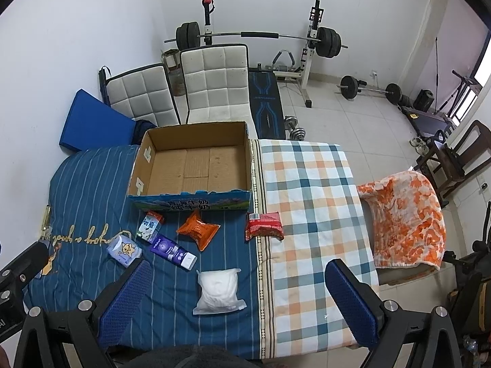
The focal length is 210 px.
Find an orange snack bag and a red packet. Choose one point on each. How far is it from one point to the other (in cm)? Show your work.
Orange snack bag: pixel (198, 229), depth: about 54.0 cm
Red packet: pixel (263, 227), depth: about 54.8 cm
Offset across the image: about 17.2 cm
Depth offset = 54.8 - 54.0 = 0.8 cm
Straight-line distance = sqrt(offset across the image^2 + depth offset^2) = sqrt(17.2^2 + 0.8^2) = 17.2 cm
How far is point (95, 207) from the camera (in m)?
0.60
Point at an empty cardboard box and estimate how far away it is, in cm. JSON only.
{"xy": [193, 168], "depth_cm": 67.1}
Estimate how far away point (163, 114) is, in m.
1.11
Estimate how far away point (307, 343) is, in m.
0.43
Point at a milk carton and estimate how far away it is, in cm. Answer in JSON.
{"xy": [149, 227], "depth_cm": 55.8}
